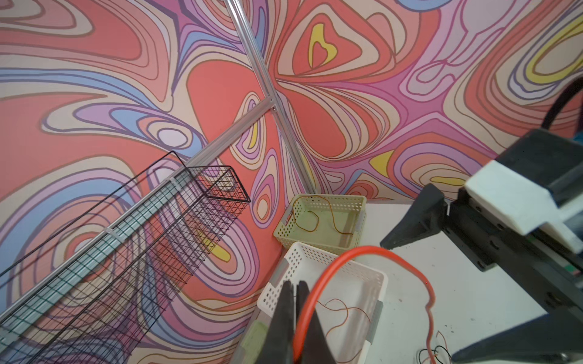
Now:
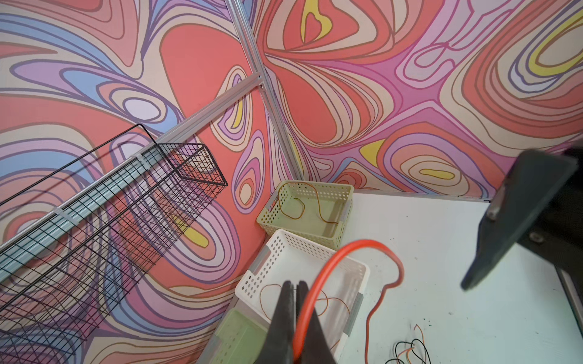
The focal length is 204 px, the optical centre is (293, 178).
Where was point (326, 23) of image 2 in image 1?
[332, 49]
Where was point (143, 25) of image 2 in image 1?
[173, 66]
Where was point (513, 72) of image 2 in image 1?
[511, 82]
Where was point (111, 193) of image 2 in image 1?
[150, 213]
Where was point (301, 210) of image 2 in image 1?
[316, 222]
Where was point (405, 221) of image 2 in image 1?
hidden
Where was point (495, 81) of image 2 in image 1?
[496, 91]
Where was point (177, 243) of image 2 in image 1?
[204, 260]
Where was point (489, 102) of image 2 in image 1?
[492, 110]
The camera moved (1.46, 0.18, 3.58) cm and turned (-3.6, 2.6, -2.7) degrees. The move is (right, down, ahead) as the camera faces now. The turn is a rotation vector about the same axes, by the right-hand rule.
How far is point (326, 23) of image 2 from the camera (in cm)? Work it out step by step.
Same point in image 1: (332, 49)
Lens distortion: small, but non-square pixels can throw off triangulation
Depth ≈ 52.6 cm
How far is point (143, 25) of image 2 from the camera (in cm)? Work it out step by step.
Same point in image 1: (173, 66)
Lens distortion: small, but non-square pixels can throw off triangulation
Depth ≈ 42.7 cm
